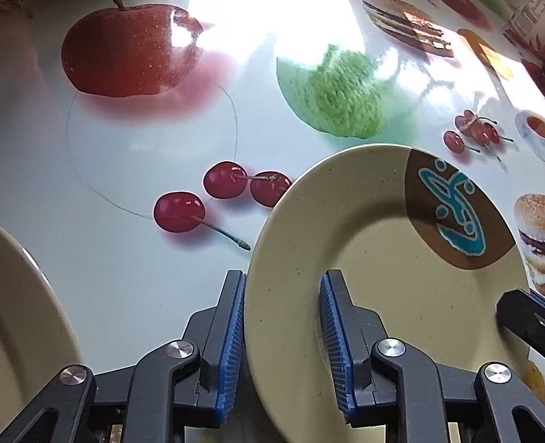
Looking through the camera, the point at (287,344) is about 113 millimeters away.
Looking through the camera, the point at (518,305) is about 135 millimeters away.
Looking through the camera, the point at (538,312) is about 126 millimeters away.
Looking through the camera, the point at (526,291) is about 147 millimeters away.
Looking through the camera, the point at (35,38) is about 150 millimeters away.
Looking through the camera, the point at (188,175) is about 147 millimeters away.
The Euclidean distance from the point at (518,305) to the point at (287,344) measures 113 millimeters.
